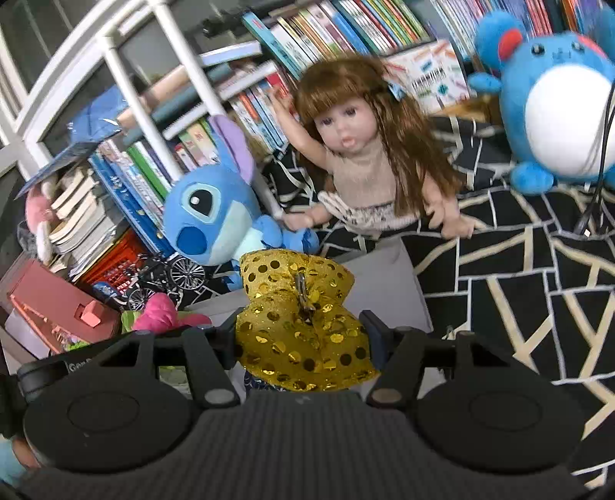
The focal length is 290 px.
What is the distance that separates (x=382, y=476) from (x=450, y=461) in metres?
0.014

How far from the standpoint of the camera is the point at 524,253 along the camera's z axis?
0.744 ft

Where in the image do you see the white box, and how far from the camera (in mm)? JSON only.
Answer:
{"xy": [404, 285], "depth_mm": 273}

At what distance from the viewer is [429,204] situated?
0.298 m

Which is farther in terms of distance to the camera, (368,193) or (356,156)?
(368,193)

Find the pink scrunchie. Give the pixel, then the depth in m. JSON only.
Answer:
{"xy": [162, 312], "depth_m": 0.202}

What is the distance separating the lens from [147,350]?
3.08 inches

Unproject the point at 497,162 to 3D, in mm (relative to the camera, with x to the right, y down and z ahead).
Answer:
(261, -113, 311)

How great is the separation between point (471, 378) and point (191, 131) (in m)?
0.457

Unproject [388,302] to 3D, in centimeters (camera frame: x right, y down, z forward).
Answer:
(8.3, 5.5, 27.0)

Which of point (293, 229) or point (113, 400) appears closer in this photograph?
point (113, 400)

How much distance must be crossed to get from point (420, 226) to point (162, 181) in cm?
40.5

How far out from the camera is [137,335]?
86mm

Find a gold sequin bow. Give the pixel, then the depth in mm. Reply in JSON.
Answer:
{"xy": [300, 319], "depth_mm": 140}

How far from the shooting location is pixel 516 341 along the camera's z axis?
17.8cm

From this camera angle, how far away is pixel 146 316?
0.197 m

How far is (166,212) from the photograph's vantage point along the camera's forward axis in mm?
348

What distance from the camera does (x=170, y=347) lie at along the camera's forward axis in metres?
0.086

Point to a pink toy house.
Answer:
(54, 308)

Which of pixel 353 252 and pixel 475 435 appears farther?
pixel 353 252

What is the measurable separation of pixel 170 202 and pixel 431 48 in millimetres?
417
